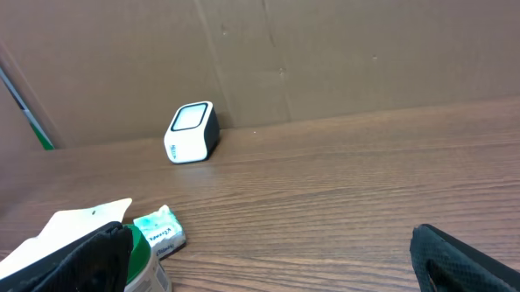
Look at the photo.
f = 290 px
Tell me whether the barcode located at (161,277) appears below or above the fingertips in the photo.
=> Below
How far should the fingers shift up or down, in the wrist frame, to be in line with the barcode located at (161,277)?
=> Down 7.2 inches
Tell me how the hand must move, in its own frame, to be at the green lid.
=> Left 5.0 inches; down 5.6 inches; forward 4.7 inches
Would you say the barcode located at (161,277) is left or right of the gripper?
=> Left
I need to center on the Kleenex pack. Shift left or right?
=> Left
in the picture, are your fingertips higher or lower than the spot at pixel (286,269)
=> Higher
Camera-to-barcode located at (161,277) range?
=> ~11.4 inches
